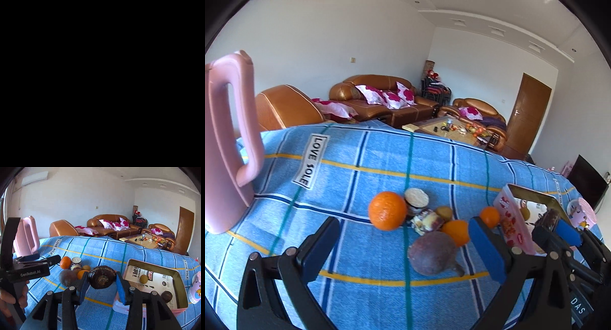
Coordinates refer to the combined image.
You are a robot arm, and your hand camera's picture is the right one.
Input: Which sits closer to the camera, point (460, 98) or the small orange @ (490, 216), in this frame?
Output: the small orange @ (490, 216)
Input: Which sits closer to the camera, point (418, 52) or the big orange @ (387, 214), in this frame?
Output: the big orange @ (387, 214)
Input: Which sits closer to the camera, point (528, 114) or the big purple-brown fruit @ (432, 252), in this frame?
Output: the big purple-brown fruit @ (432, 252)
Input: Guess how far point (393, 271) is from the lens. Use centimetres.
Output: 14.0 cm
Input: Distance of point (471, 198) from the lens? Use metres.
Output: 0.253 m
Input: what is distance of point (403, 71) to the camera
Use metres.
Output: 2.995 m
